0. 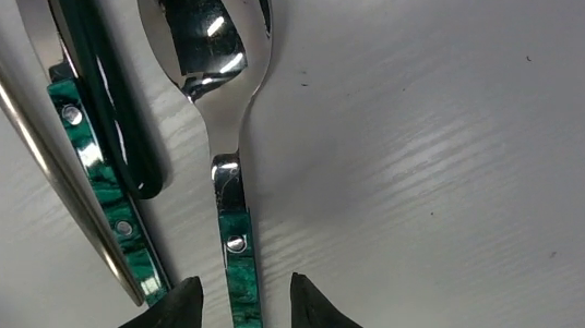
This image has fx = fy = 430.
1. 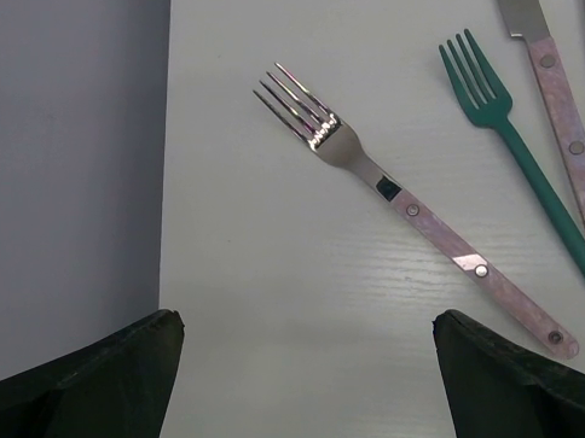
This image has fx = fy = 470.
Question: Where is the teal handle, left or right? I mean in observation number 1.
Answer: right

